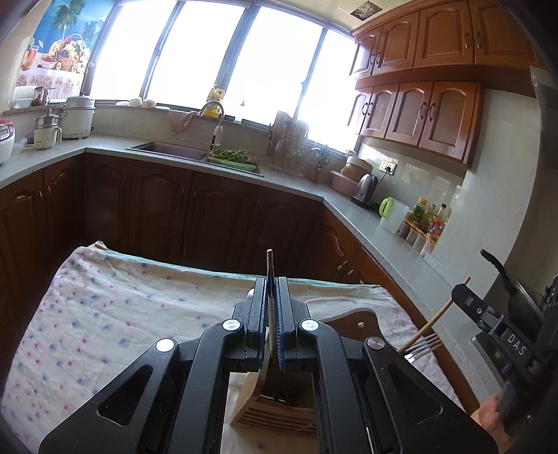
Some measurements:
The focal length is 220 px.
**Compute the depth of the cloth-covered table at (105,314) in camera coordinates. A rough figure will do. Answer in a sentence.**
Measured from the camera, the cloth-covered table at (105,314) is 238 millimeters away.

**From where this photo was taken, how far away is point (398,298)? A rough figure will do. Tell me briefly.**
From the lens, point (398,298) is about 542 millimeters away.

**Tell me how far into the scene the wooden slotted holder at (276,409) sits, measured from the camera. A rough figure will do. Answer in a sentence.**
The estimated depth of the wooden slotted holder at (276,409) from the camera is 127 millimeters.

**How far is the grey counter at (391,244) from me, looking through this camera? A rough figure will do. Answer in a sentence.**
By my estimate, the grey counter at (391,244) is 794 millimeters from the camera.

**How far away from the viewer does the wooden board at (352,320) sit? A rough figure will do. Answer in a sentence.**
The wooden board at (352,320) lies at roughly 162 millimeters from the camera.

